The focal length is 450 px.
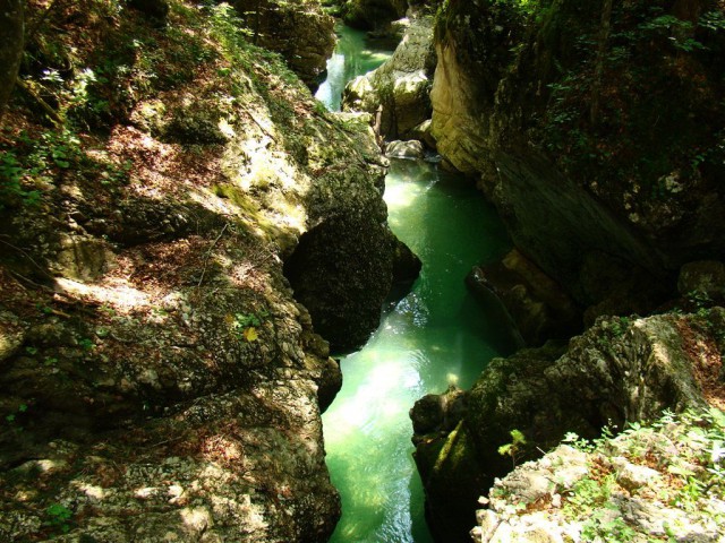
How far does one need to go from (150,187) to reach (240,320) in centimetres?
238

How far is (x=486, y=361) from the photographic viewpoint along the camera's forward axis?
1119 centimetres

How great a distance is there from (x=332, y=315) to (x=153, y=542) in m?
6.60

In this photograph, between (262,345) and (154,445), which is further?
(262,345)

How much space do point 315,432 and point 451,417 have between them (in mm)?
3366

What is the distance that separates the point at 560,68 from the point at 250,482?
339 inches

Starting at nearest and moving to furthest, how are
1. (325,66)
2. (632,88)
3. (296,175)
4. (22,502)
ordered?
1. (22,502)
2. (632,88)
3. (296,175)
4. (325,66)

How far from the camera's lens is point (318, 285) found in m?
9.71

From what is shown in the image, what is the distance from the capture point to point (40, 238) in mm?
5016

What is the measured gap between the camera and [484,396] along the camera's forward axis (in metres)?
7.62

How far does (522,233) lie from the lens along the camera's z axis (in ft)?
39.6

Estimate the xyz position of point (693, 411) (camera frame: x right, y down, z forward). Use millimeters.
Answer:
(3398, 1435, 4594)

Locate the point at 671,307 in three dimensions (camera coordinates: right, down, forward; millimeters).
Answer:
(5055, 584, 7336)

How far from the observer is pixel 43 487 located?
3.84 m

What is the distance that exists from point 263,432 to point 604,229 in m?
7.32

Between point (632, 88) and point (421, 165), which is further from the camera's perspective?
point (421, 165)

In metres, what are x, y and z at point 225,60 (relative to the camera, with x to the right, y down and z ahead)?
(-2.79, -4.32, 9.16)

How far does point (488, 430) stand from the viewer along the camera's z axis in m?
7.28

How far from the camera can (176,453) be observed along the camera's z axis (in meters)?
4.64

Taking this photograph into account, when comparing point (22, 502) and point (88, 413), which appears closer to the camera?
point (22, 502)

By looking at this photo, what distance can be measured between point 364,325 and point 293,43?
53.6ft

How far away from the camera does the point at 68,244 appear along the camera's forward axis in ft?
17.2

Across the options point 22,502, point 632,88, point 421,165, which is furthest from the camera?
point 421,165
